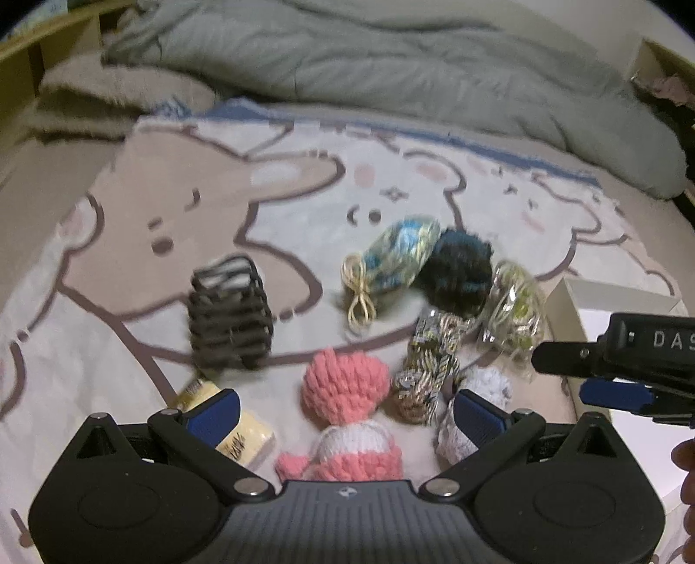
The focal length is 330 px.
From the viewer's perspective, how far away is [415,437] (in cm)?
23.4

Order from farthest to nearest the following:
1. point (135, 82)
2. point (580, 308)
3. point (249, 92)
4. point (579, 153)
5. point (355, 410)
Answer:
point (579, 153)
point (249, 92)
point (135, 82)
point (580, 308)
point (355, 410)

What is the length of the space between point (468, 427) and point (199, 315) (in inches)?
7.95

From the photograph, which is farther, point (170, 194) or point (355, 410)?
point (170, 194)

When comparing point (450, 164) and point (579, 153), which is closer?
point (450, 164)

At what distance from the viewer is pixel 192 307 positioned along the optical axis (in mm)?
232

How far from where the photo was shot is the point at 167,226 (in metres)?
0.324

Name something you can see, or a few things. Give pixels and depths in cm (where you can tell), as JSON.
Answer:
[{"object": "bagged bead string", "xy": [517, 303]}, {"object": "dark scrunchie", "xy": [460, 273], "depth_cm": 26.6}, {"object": "braided cord", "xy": [430, 365]}, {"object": "bear-print blanket", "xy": [269, 208], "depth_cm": 35.4}, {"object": "blue-green pouch", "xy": [400, 256], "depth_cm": 24.6}, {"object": "rumpled grey duvet", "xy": [391, 65], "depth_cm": 53.5}]

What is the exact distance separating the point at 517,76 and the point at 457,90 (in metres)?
0.229

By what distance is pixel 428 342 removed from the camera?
0.234m

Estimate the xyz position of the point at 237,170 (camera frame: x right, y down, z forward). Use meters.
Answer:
(-0.147, -0.197, 0.388)

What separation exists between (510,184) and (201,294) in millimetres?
489

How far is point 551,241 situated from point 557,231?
0.040m

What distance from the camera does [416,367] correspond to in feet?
0.776

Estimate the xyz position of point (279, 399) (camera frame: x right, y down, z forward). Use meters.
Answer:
(-0.051, 0.062, 0.238)

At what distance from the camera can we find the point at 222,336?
0.727 ft

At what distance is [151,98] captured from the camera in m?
0.408

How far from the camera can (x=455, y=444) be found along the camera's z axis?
0.203 m
